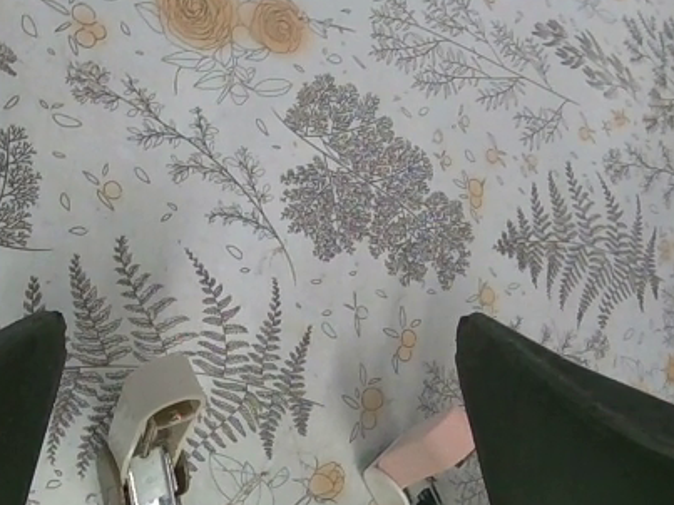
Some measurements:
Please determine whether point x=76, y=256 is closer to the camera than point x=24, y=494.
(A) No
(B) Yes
(A)
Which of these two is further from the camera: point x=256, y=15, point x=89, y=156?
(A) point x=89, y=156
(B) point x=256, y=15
(B)
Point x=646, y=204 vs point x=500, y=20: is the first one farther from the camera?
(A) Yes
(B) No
(A)
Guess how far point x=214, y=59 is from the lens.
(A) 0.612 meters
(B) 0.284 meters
(B)
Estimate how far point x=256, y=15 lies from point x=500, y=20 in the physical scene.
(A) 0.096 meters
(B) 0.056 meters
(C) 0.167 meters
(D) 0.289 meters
(C)
